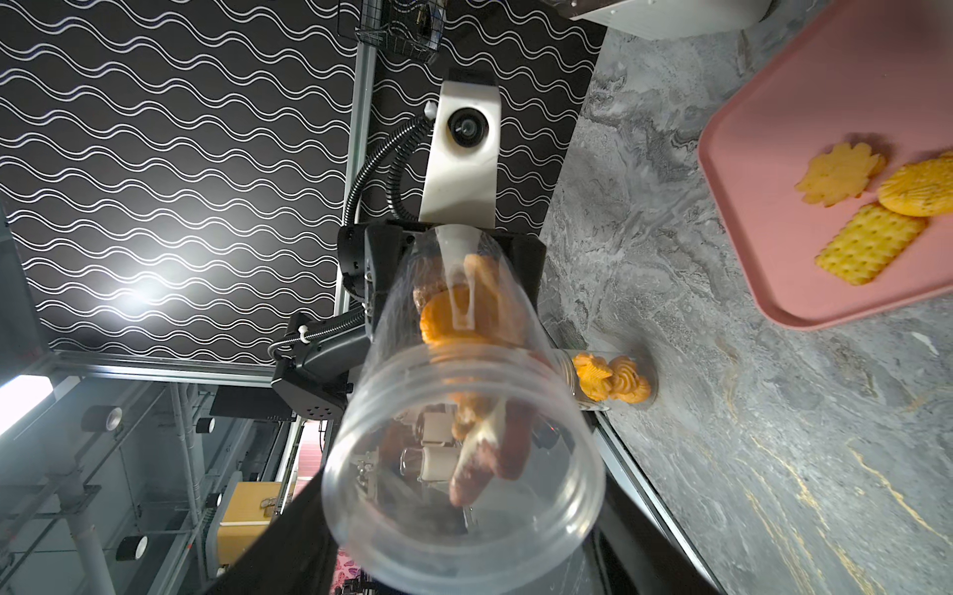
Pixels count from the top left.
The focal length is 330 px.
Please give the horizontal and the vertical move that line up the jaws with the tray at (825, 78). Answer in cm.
Right by 28.7 cm, up by 11.1 cm.

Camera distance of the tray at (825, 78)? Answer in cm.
Approximately 26.4 cm.

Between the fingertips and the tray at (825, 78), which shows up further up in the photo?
The tray at (825, 78).

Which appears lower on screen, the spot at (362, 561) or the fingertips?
The spot at (362, 561).

